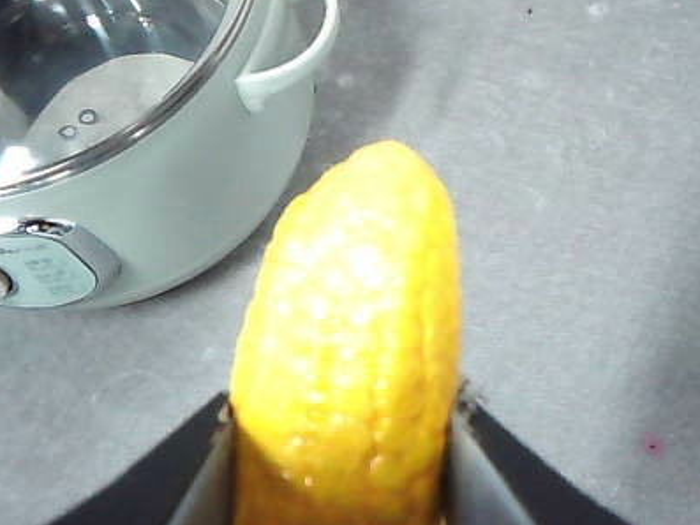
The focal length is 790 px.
How far back from the lens is the spot at <579, 485>? (Unit: mm)
Answer:
374
camera distance: the spot at <647, 289> less than the spot at <381, 73>?
Answer:
yes
Give me the range from the camera to the spot at <609, 402>. (Unit: mm)
Answer:
389
Who's farther from the camera here, the spot at <249, 191> or the spot at <600, 22>?
Answer:
spot at <600, 22>
Work out how far the spot at <586, 16> is from the camera's viewpoint. (Unit: mm)
Answer:
494
